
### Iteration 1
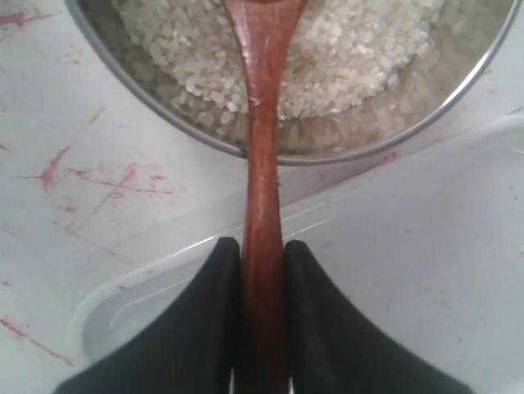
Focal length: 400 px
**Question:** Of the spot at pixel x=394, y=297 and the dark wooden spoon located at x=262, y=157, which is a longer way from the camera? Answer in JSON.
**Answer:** {"result": "spot at pixel x=394, y=297"}

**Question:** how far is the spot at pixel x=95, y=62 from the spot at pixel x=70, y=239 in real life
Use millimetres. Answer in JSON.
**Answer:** {"result_mm": 75}


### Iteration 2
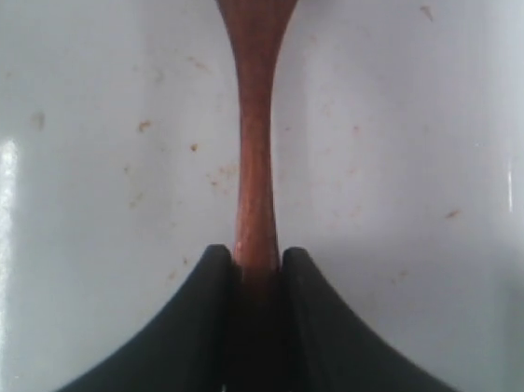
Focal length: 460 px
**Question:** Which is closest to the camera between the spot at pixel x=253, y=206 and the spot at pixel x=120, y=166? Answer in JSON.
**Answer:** {"result": "spot at pixel x=253, y=206"}

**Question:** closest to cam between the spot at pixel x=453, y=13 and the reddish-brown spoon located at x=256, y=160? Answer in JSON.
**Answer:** {"result": "reddish-brown spoon located at x=256, y=160"}

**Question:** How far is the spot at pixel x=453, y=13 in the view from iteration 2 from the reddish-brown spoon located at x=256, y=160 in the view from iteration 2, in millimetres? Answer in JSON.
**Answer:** {"result_mm": 104}

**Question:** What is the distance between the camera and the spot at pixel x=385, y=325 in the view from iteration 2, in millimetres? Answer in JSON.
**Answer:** {"result_mm": 143}

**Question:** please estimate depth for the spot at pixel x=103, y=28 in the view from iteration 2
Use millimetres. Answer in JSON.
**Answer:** {"result_mm": 147}

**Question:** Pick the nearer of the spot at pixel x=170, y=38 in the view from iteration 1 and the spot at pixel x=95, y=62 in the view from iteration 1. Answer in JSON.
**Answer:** {"result": "spot at pixel x=170, y=38 in the view from iteration 1"}

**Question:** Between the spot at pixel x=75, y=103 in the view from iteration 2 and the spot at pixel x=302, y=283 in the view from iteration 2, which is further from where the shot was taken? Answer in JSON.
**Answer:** {"result": "spot at pixel x=75, y=103 in the view from iteration 2"}

